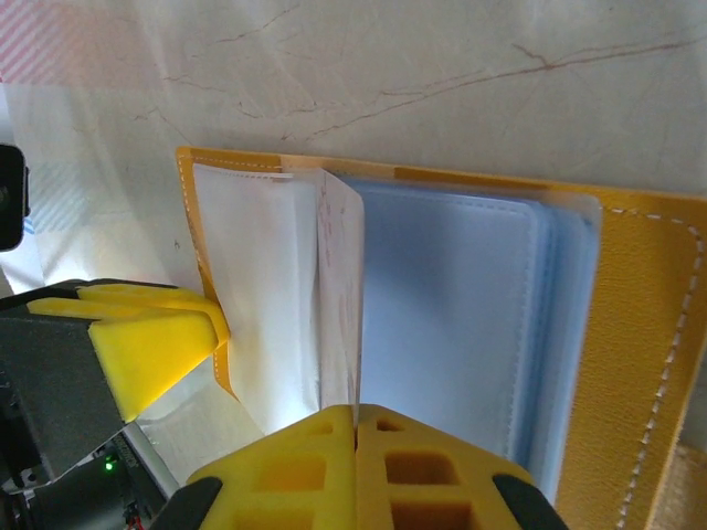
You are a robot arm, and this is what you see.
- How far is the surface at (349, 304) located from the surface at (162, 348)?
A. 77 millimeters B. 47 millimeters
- A
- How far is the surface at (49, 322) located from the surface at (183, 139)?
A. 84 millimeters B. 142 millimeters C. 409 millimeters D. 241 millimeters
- A
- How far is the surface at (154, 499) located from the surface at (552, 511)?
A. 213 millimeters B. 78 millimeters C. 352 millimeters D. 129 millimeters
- C
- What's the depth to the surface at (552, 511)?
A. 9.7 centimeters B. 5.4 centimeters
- B
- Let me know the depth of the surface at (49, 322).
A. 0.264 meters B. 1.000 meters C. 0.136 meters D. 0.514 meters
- C
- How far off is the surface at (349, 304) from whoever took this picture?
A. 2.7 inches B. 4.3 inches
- B
